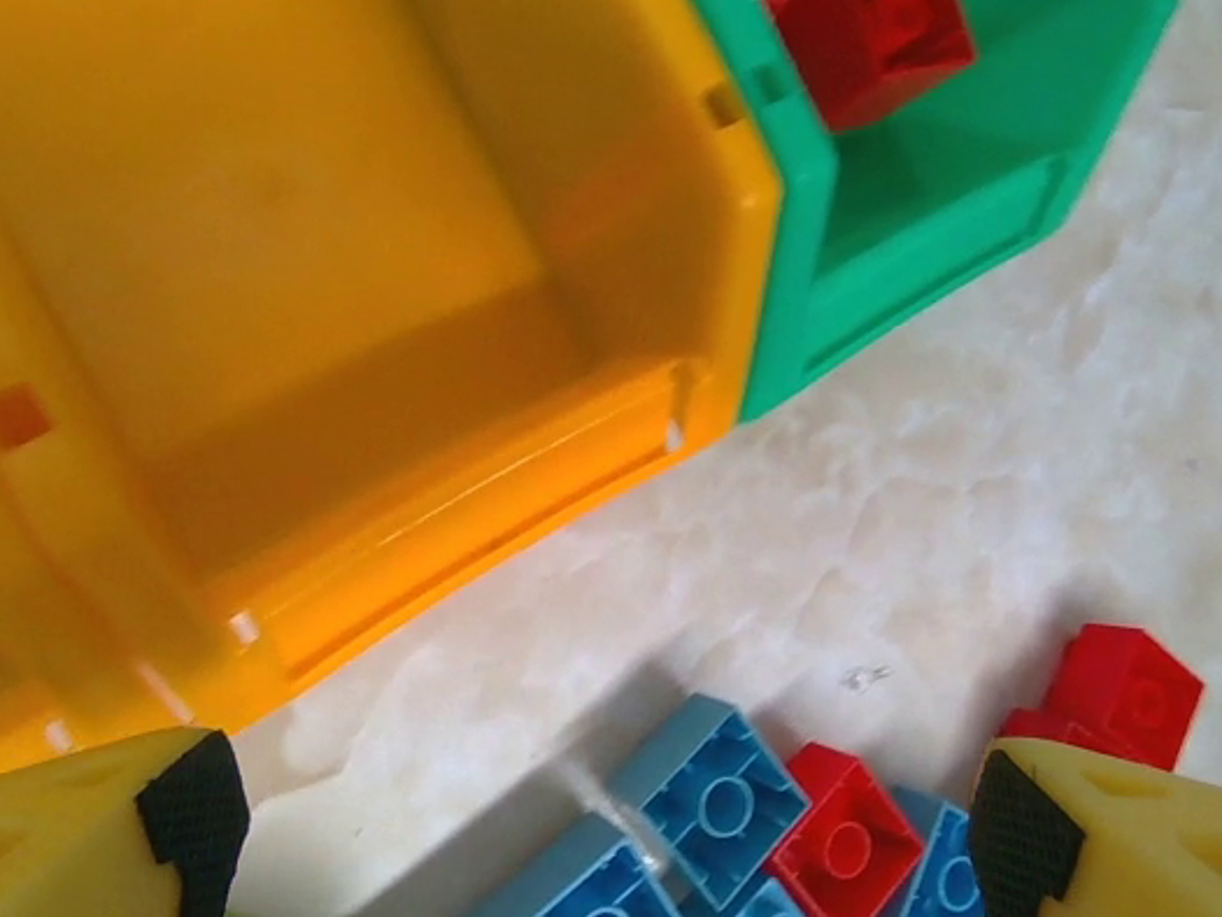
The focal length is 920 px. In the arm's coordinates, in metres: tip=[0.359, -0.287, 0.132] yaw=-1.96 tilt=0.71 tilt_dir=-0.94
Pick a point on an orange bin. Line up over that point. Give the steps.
Orange bin: pixel (320, 217)
Going straight down, the gripper lands at: (382, 667)
Error right in the image: about -0.018 m
Error up in the image: about 0.096 m
Image right, in the arm's axes = (cos(yaw), sin(yaw)) = (cos(-1.96), sin(-1.96)) = (-0.379, -0.925)
Image up, in the arm's axes = (-sin(yaw), cos(yaw)) = (0.925, -0.379)
Move = error right * image right + error up * image up = -0.018 * (-0.379, -0.925) + 0.096 * (0.925, -0.379) = (0.096, -0.020) m
New position = tip + move = (0.359, -0.287) + (0.096, -0.020) = (0.455, -0.307) m
Distance to move = sqrt(0.096^2 + (-0.020)^2) = 0.098 m
Lined up before moving (within 0.02 m)? 0.098 >= 0.02, so no
